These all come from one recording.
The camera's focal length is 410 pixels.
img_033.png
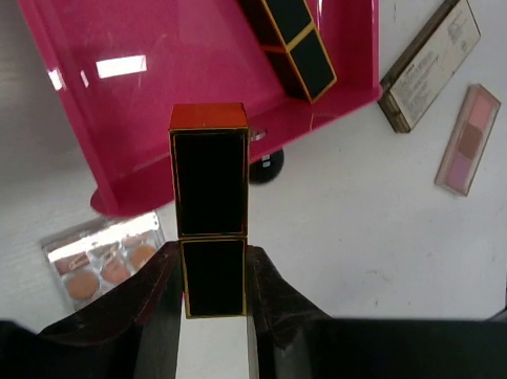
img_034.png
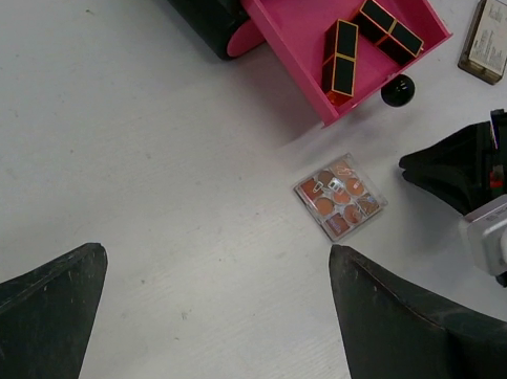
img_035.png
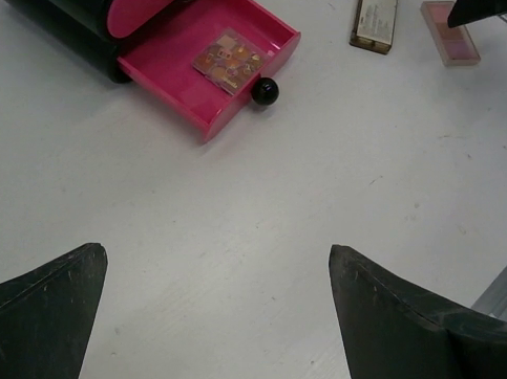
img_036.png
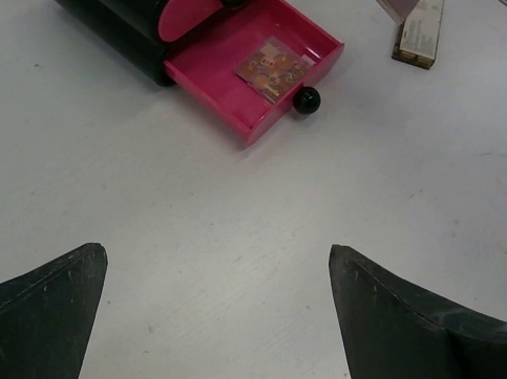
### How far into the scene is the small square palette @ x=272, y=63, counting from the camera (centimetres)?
Approx. 48.9 centimeters

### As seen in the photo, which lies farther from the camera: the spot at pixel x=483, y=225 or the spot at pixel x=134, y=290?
The spot at pixel x=483, y=225

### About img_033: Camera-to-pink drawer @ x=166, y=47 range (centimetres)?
Approx. 19.6 centimeters

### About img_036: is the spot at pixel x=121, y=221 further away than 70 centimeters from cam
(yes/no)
No

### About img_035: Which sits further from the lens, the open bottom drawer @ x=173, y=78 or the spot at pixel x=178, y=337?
The open bottom drawer @ x=173, y=78

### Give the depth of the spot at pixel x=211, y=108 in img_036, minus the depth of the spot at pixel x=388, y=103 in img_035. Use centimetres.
-7.0 centimeters

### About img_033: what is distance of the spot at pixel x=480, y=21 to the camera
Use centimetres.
Approx. 41.8 centimeters

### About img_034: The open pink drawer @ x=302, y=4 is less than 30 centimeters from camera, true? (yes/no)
No

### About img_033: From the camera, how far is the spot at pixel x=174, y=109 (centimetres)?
Approx. 13.0 centimeters

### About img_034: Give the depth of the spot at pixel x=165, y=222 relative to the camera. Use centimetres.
Approx. 36.5 centimeters

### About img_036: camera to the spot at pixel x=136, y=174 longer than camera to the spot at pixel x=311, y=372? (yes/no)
Yes

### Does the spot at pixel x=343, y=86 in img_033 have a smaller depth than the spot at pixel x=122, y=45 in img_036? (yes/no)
Yes

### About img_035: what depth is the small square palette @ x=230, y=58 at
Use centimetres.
Approx. 48.2 centimeters

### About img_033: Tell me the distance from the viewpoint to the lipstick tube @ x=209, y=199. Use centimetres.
Approx. 12.6 centimeters

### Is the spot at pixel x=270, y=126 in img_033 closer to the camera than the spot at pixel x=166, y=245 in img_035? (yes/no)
Yes

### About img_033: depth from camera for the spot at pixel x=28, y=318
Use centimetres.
Approx. 23.7 centimeters

